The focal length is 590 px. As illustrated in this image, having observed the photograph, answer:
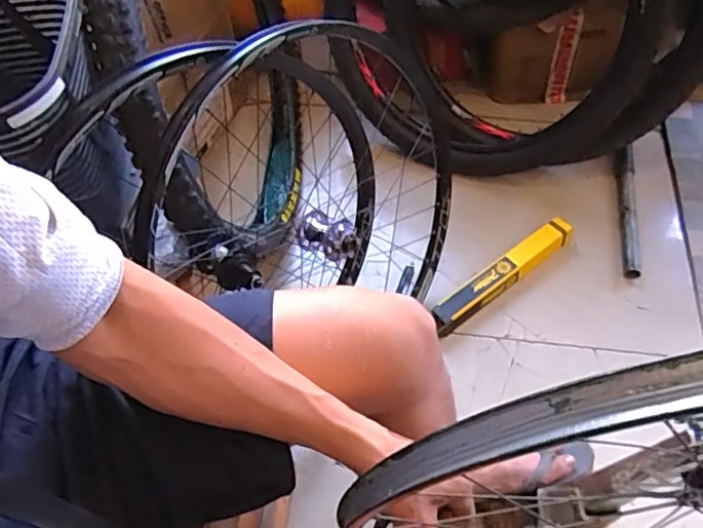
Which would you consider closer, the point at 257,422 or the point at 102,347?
the point at 102,347

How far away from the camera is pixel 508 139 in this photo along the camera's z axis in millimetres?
1307

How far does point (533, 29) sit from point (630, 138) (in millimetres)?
332

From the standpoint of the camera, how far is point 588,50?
138.9 centimetres

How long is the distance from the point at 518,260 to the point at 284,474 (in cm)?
77.1

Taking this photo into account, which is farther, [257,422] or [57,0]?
[57,0]

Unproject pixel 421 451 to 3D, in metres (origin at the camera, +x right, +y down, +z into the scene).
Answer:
(0.037, 0.099, 0.309)

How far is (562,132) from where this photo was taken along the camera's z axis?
4.033 ft

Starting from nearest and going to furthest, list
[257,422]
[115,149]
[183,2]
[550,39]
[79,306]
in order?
[79,306]
[257,422]
[115,149]
[183,2]
[550,39]

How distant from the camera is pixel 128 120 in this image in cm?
77.4

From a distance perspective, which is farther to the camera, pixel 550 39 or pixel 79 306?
pixel 550 39

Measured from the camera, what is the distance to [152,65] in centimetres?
65.9

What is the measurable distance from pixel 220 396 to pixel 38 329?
129mm

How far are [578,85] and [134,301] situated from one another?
4.441ft

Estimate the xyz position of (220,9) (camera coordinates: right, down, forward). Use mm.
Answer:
(-268, -520, 1241)

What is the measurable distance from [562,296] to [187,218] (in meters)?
0.721

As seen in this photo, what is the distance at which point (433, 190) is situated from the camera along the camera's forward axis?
1.078 m

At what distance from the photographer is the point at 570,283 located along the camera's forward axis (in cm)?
115.7

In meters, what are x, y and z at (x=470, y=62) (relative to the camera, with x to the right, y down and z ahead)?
(0.287, -0.485, 1.429)

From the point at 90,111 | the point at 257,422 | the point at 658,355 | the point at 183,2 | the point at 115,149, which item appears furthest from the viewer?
the point at 183,2

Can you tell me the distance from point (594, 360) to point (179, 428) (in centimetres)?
80.8

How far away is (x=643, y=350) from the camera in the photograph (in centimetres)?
104.3

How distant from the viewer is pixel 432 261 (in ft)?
3.642
